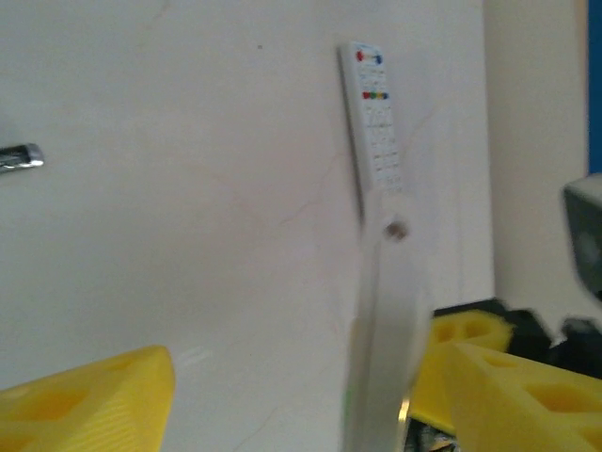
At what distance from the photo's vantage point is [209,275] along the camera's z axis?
0.734 ft

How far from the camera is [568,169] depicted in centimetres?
58.8

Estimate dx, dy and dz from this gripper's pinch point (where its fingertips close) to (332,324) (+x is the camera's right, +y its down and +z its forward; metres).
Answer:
(0.024, 0.048, 0.217)

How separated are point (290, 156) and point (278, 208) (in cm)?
4.0

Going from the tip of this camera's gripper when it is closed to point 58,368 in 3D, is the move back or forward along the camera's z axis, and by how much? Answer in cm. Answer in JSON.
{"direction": "forward", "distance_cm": 7.3}

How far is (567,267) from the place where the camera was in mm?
608

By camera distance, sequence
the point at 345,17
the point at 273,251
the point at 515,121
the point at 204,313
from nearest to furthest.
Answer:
the point at 204,313
the point at 273,251
the point at 345,17
the point at 515,121

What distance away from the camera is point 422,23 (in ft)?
1.398

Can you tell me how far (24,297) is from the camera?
0.515 feet

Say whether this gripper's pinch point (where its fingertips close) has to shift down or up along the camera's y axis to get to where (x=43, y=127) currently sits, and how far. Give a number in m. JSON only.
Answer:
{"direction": "up", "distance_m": 0.078}

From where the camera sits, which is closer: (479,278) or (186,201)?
(186,201)

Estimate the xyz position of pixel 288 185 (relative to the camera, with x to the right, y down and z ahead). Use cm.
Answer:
(-1.0, -2.9, 27.1)

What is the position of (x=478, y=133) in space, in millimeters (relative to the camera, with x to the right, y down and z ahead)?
(271, -141, 563)

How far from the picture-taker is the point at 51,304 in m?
0.164

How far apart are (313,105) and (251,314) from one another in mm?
165

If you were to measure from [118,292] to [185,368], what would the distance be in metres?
0.061

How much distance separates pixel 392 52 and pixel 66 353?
0.375 m

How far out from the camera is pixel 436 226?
1.500 feet

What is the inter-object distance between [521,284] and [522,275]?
1.7cm

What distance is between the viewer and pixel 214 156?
226 millimetres

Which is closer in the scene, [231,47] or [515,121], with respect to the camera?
[231,47]

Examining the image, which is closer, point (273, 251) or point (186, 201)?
point (186, 201)

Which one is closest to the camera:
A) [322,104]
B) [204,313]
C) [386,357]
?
[386,357]

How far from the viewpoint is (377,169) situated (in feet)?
1.053

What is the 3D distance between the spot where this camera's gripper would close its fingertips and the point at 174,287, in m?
0.135

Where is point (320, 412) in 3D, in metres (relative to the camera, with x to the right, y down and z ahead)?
(0.015, 0.153, 0.300)
